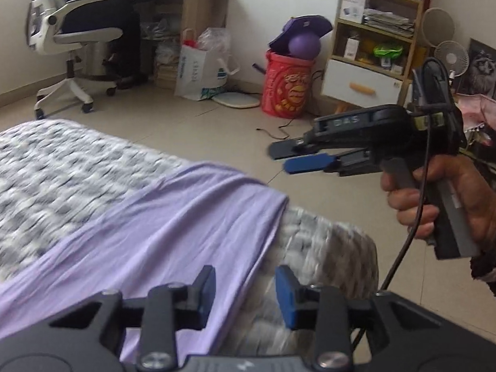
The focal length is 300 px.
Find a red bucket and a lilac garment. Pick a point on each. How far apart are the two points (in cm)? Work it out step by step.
Red bucket: at (288, 78), depth ≈ 139.1 cm
Lilac garment: at (203, 215), depth ≈ 23.1 cm
Gap in the image plane ≈ 66.4 cm
Depth gap = 139.1 - 23.1 = 116.0 cm
Total distance = sqrt(gap in the image plane^2 + depth gap^2) = sqrt(66.4^2 + 116.0^2) = 133.7 cm
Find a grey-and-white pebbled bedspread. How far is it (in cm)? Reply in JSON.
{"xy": [7, 198], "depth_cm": 21.1}
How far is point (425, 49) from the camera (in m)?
1.07
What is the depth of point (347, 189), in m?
1.04
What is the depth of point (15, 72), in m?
1.44
